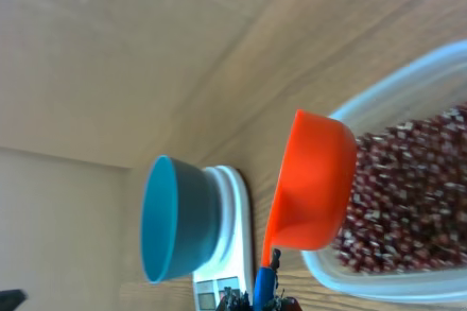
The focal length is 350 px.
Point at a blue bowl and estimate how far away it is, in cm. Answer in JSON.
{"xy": [180, 206], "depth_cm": 38.9}
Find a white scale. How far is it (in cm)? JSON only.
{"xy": [225, 271], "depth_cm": 44.3}
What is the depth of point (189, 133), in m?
0.699
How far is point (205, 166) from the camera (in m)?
0.606
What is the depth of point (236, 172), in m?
0.472
